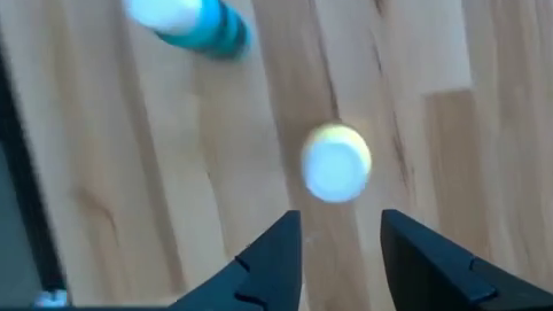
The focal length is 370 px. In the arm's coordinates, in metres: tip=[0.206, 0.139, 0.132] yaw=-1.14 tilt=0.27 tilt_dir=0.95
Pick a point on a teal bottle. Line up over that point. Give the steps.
Teal bottle: pixel (186, 5)
Where the gripper would land: (353, 191)
Gap right in the image ≈ -0.071 m
Gap up in the image ≈ 0.076 m
Image right, in the arm's axes = (cos(yaw), sin(yaw)) = (cos(-1.14), sin(-1.14)) = (0.418, -0.909)
Image up, in the arm's axes = (-sin(yaw), cos(yaw)) = (0.909, 0.418)
Move = gap right * image right + gap up * image up = -0.071 * (0.418, -0.909) + 0.076 * (0.909, 0.418) = (0.039, 0.096) m
Target = tip + move = (0.206, 0.139) + (0.039, 0.096) = (0.245, 0.235) m
Length of the move = sqrt(0.039^2 + 0.096^2) = 0.104 m
Lined up already (within 0.02 m)? 0.104 >= 0.02, so no
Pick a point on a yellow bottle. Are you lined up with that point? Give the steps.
Yellow bottle: pixel (337, 164)
Where the gripper would land: (353, 191)
Gap right in the image ≈ -0.007 m
Gap up in the image ≈ 0.011 m
Image right, in the arm's axes = (cos(yaw), sin(yaw)) = (cos(-1.14), sin(-1.14)) = (0.418, -0.909)
Image up, in the arm's axes = (-sin(yaw), cos(yaw)) = (0.909, 0.418)
Move = gap right * image right + gap up * image up = -0.007 * (0.418, -0.909) + 0.011 * (0.909, 0.418) = (0.007, 0.011) m
Target = tip + move = (0.206, 0.139) + (0.007, 0.011) = (0.213, 0.150) m
Length of the move = sqrt(0.007^2 + 0.011^2) = 0.013 m
Lined up (within 0.02 m)? 0.013 < 0.02, so yes
